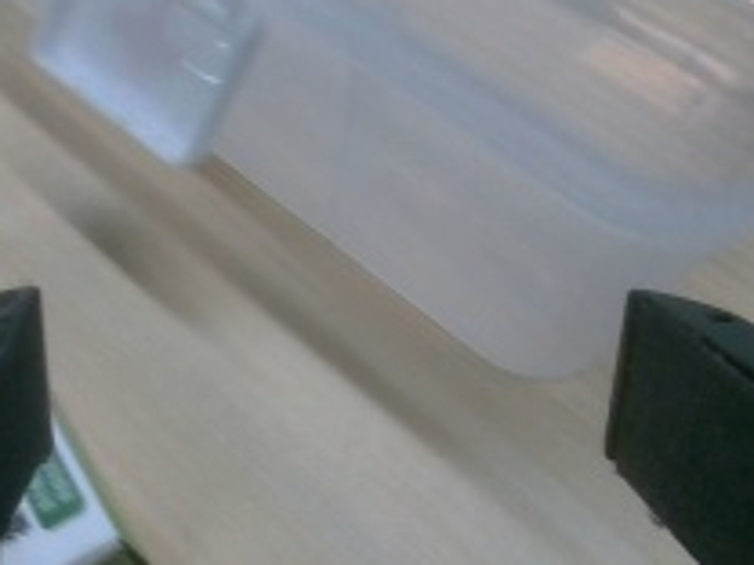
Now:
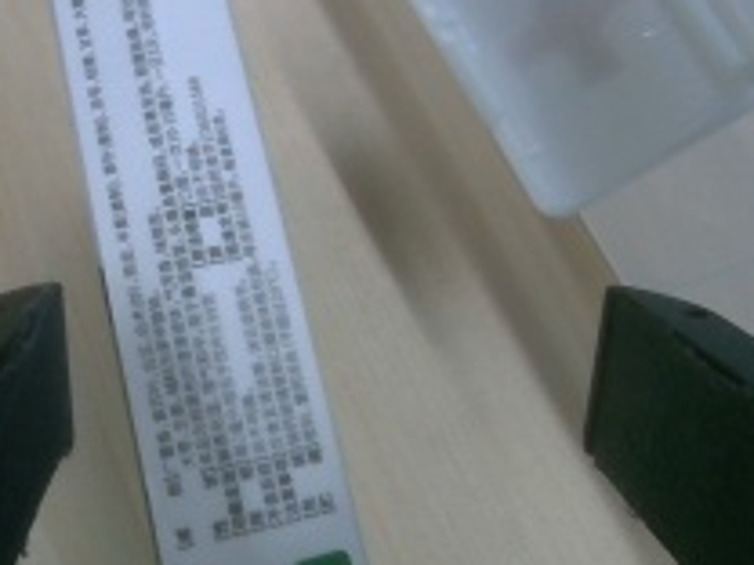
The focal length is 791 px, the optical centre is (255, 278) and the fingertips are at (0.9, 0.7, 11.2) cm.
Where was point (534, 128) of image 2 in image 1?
[155, 116]
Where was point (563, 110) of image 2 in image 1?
[164, 94]
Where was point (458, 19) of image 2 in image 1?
[81, 66]
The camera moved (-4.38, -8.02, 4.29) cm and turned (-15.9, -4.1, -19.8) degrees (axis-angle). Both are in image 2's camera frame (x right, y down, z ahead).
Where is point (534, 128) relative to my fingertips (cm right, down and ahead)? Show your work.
Match in image 1: (155, 116)
Lens distortion: small
Without the rotation = (155, 116) rotated by (15.9, 4.1, 19.8) degrees = (311, -146)
Shift in y = -146 - 128 = -274 px
Pixels from centre = -146 - 278 = -424 px
Depth = (focal length * move down - pixels from centre * move ahead) / shift = (791 * (-8.02) - (-424) * 4.29) / (-274) = (-6343.82 - (-1818.96)) / (-274) = -4524.86 / (-274) = 16.5 cm
Right of the camera = (x - centre x) * depth / focal length = (534 - 255) * 16.5 / 791 = 5.8 cm
Down from the camera = (y - centre y) * depth / focal length = (128 - 278) * 16.5 / 791 = -3.1 cm
Offset = (right, down, depth) - fingertips = (5.8, -3.1, 16.5) - (0.9, 0.7, 11.2) = (4.9, -3.8, 5.3) cm
If I closed now, would that point be between the fingertips? no
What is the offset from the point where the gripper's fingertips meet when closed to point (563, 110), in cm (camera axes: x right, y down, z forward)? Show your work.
Match in image 1: (164, 94)
Lens distortion: small
Without the rotation = (164, 94) rotated by (15.9, 4.1, 19.8) degrees = (329, -168)
Shift in y = -168 - 110 = -278 px
Pixels from centre = -168 - 278 = -446 px
Depth = (focal length * move down - pixels from centre * move ahead) / shift = (791 * (-8.02) - (-446) * 4.29) / (-278) = (-6343.82 - (-1913.34)) / (-278) = -4430.48 / (-278) = 15.9 cm
Right of the camera = (x - centre x) * depth / focal length = (563 - 255) * 15.9 / 791 = 6.2 cm
Down from the camera = (y - centre y) * depth / focal length = (110 - 278) * 15.9 / 791 = -3.4 cm
Offset = (right, down, depth) - fingertips = (6.2, -3.4, 15.9) - (0.9, 0.7, 11.2) = (5.3, -4.1, 4.7) cm
If I closed now, would that point be between the fingertips? no
